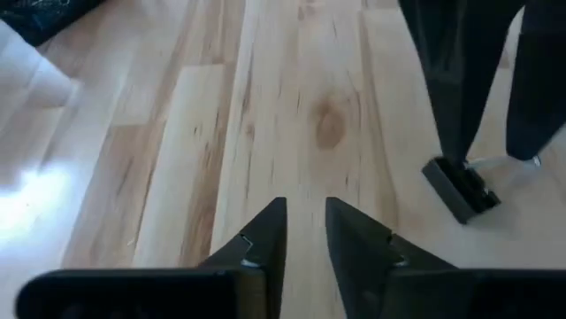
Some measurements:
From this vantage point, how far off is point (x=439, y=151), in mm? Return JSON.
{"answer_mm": 161}

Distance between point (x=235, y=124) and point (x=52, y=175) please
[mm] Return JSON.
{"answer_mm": 129}

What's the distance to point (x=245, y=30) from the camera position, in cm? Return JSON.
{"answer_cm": 22.6}

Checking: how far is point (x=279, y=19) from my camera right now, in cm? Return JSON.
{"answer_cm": 22.6}

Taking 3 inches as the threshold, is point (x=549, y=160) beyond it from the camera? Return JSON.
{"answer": true}

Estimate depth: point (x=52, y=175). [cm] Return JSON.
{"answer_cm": 19.1}

